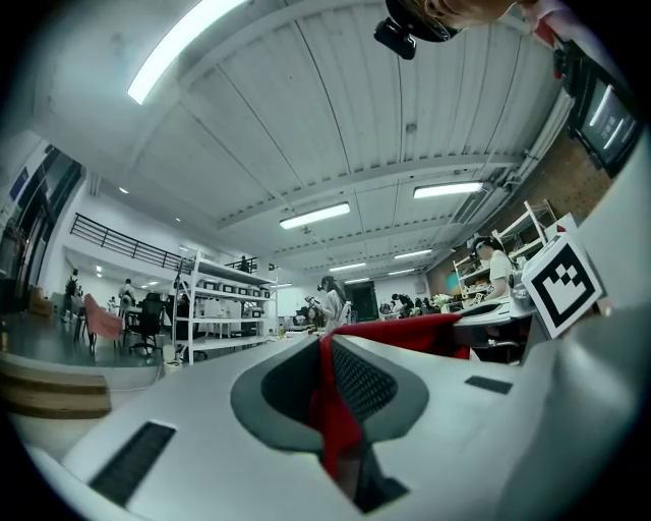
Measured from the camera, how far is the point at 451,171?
198.1 centimetres

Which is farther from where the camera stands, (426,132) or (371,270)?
(371,270)

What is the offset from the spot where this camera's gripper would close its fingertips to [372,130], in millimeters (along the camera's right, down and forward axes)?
(569, -1590, 1355)

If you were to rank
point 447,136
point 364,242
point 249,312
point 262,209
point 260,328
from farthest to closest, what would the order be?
point 364,242, point 260,328, point 249,312, point 262,209, point 447,136

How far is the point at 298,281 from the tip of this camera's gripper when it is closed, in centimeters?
575.7

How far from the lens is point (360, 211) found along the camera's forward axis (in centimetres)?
302.3

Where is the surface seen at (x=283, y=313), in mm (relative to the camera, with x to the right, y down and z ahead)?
(-1586, 2099, 5694)

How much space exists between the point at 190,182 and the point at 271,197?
1.302 meters

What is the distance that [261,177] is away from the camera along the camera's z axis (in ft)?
6.452

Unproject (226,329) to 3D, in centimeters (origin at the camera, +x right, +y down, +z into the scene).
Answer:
(-356.6, 253.0, 479.4)

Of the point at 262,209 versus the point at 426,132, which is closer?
the point at 426,132

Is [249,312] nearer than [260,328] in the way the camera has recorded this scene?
Yes

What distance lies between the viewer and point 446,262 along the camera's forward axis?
15.593ft

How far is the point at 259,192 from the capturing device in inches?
88.77

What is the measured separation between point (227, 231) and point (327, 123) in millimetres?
2894

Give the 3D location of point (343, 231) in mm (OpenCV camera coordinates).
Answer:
(473, -707, 3747)

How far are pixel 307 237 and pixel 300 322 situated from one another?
214.4 cm

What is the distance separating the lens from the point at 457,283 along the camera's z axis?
4.251 metres

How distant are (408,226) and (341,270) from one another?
2.577 metres

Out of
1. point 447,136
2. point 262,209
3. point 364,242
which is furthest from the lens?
point 364,242

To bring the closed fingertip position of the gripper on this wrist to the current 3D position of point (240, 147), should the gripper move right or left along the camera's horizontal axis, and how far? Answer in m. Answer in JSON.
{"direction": "left", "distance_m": 1.010}

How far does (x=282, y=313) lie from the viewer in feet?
18.741

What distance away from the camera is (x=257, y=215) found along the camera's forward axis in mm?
2456

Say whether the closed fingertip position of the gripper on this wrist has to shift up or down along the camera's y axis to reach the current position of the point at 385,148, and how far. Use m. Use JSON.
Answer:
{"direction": "up", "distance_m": 1.536}

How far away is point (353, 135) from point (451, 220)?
332.4 cm

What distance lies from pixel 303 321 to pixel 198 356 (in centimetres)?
222.0

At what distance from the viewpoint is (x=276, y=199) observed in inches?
93.72
